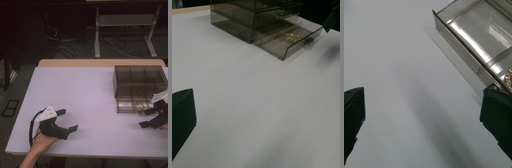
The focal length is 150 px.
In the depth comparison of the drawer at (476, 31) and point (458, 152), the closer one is point (458, 152).
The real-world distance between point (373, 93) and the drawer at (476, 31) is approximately 14.0 centimeters.
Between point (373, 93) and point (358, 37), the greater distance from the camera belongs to point (358, 37).
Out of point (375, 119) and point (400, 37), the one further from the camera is point (400, 37).
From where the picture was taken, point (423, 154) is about 14.9 centimeters away.
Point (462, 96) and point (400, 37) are 10.9 centimeters apart.
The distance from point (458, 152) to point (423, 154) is 3.3 centimeters.
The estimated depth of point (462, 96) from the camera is 16.1 centimeters.
